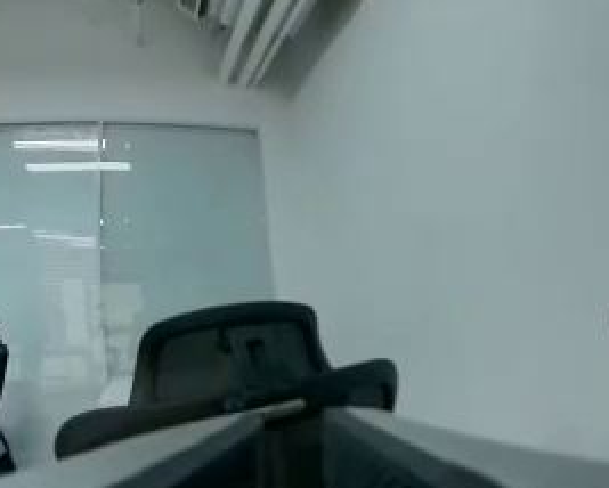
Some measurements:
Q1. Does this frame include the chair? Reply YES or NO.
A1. YES

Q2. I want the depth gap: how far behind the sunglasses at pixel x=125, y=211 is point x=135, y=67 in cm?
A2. No sunglasses in view

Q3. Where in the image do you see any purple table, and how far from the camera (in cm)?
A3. Not in this picture

